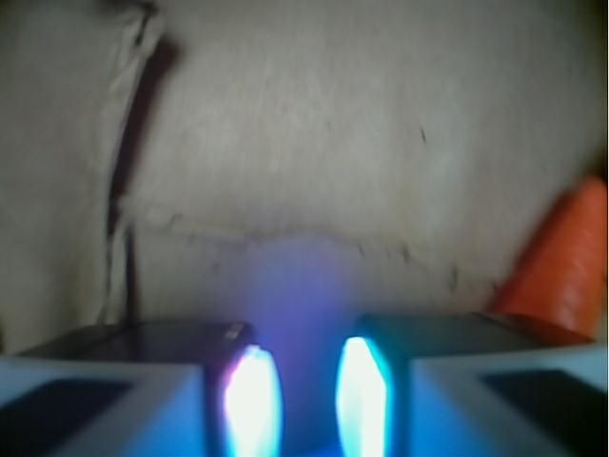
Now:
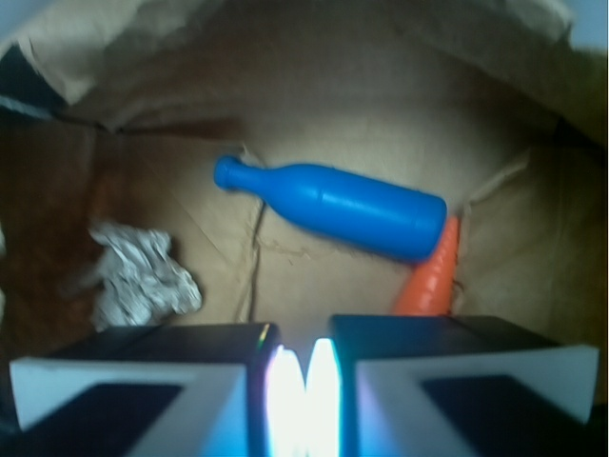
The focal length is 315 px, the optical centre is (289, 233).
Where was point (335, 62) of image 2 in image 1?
out of view
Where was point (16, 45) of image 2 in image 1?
out of view
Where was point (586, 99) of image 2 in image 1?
out of view
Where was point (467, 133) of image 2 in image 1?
[583, 14]
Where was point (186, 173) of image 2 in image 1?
out of view
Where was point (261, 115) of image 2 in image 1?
out of view
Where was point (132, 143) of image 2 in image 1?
out of view
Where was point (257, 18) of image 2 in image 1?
out of view
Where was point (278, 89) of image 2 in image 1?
out of view
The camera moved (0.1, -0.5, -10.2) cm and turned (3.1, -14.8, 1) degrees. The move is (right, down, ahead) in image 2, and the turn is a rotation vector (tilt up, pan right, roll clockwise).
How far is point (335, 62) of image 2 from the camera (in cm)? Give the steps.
Same point in image 1: out of view, so can't triangulate
Depth ≈ 14.1 cm
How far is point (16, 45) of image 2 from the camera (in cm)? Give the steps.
Same point in image 1: out of view, so can't triangulate
Depth ≈ 7.8 cm
